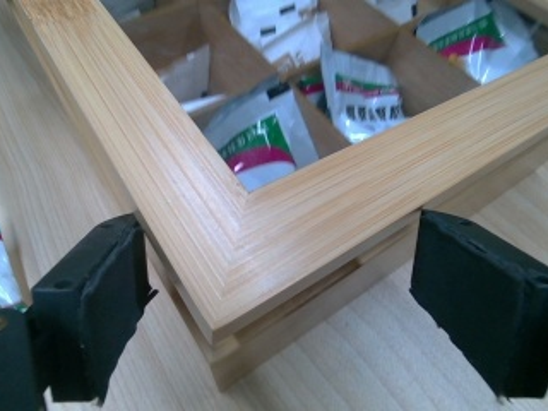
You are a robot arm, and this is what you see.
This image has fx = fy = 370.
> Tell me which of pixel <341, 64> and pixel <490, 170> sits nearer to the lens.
Pixel <490, 170>.
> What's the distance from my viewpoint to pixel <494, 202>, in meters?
0.225m.
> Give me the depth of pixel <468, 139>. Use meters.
0.114m.
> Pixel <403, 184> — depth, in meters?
0.098m.
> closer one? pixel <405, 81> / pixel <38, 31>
Pixel <38, 31>.
